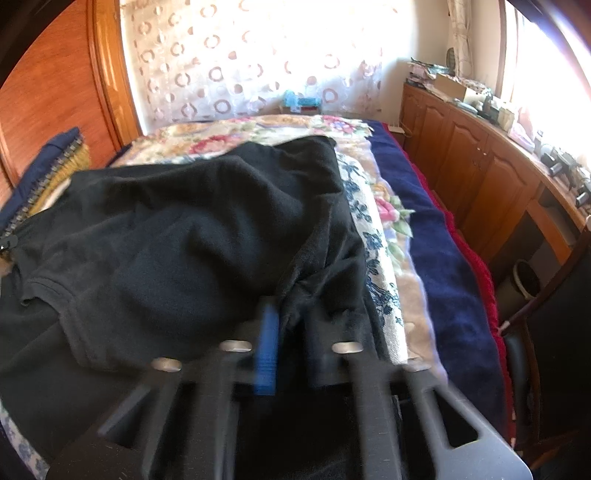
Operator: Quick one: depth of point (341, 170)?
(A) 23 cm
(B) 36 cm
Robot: A
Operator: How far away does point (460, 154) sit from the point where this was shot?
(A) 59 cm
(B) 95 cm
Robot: B
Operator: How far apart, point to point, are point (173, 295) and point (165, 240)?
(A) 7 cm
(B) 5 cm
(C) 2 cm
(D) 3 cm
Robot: B
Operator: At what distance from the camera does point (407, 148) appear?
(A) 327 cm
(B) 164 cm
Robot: B
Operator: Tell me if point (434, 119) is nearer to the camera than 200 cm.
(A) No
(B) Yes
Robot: B
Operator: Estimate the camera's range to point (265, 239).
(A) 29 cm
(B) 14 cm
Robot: B
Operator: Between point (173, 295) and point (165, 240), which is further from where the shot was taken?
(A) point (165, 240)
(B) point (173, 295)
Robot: A
